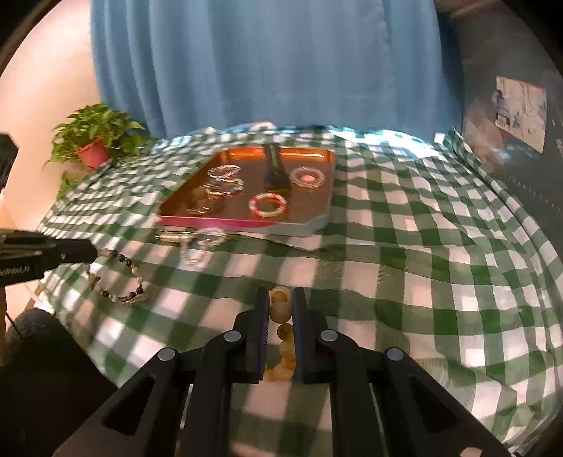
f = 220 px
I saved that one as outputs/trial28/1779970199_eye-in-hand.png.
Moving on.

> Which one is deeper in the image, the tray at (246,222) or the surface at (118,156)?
the surface at (118,156)
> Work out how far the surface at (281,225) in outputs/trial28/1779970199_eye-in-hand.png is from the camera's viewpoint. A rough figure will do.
23 cm
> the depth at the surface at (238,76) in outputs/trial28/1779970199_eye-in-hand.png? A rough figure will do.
50 cm
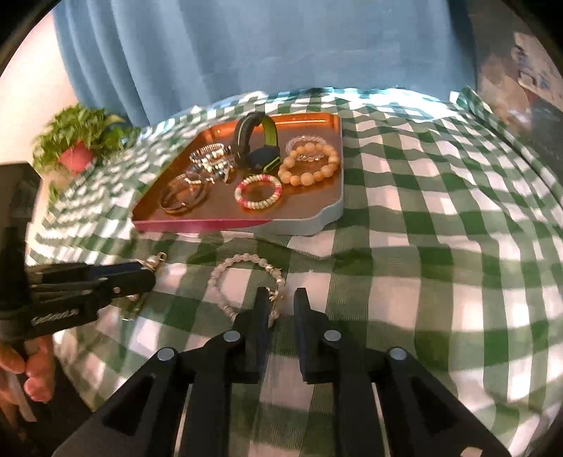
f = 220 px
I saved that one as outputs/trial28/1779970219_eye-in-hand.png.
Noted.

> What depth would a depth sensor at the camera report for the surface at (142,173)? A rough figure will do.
33 cm
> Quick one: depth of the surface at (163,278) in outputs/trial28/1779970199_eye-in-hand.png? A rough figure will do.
21 cm
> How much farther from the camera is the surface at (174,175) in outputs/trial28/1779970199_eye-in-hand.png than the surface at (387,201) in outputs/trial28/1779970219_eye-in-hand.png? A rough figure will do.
24 cm
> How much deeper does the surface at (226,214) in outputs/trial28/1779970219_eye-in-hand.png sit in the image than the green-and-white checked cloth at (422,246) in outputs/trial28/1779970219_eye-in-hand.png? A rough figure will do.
8 cm
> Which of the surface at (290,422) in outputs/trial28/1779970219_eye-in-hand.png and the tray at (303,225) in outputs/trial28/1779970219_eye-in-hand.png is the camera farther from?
the tray at (303,225) in outputs/trial28/1779970219_eye-in-hand.png
